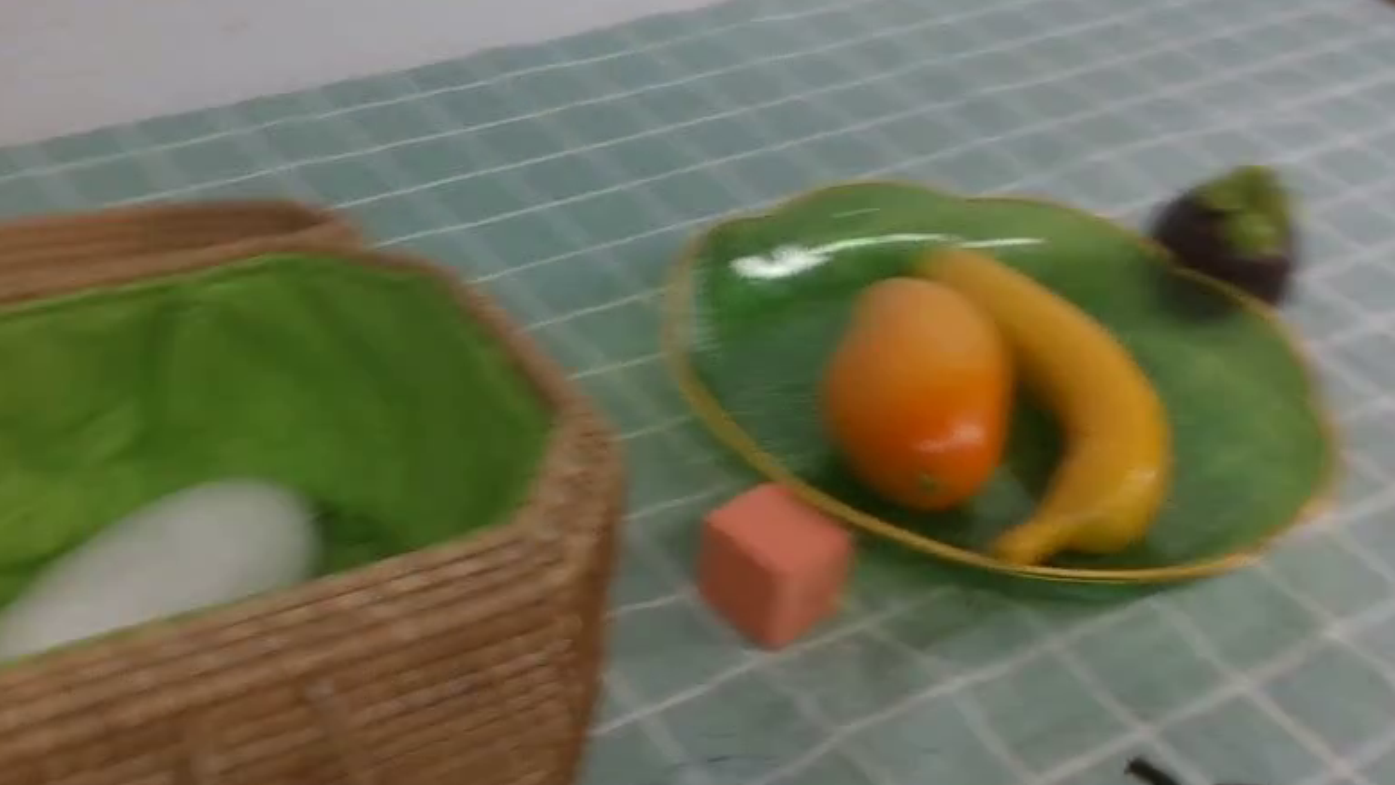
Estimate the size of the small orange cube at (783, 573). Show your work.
Actual size ≈ 5.4 cm
Endpoints: (712, 514), (830, 612)
Size in pixels = √((830 - 712)² + (612 - 514)²) = 153 px
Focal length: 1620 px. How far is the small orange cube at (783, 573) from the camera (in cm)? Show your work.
Distance = focal length · actual size / size in pixels = 1620 · 5.4 / 153 = 57.2 cm
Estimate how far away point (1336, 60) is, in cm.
96.0
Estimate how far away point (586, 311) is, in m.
0.71
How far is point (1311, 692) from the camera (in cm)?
56.4
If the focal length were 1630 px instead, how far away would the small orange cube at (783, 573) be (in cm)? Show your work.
Distance = focal length · actual size / size in pixels = 1630 · 5.4 / 153 = 57.5 cm
